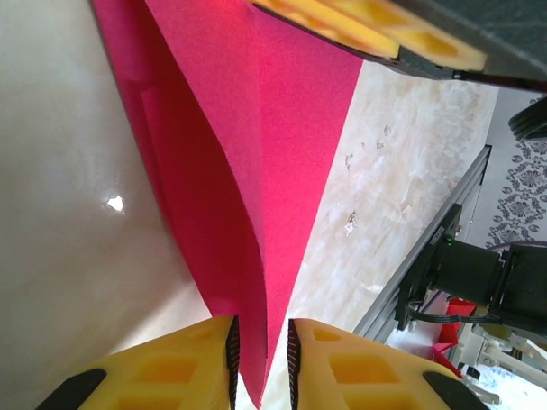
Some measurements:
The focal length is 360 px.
Question: What's the camera's distance to the spot at (529, 259)? Answer in a sentence.
Answer: The estimated depth of the spot at (529, 259) from the camera is 356 millimetres.

Question: Taking depth into account, what's the distance between the spot at (230, 81) and the spot at (377, 220)? Answer in a sentence.
Answer: The segment joining the spot at (230, 81) and the spot at (377, 220) has a length of 171 millimetres.

Question: Work out how far the spot at (212, 361) is from the camera's viewpoint. Answer in a sentence.
Answer: From where the picture was taken, the spot at (212, 361) is about 67 millimetres away.

Question: The spot at (212, 361) to the spot at (496, 107), how far? Answer in a sentence.
Answer: distance from the spot at (212, 361) to the spot at (496, 107) is roughly 665 millimetres

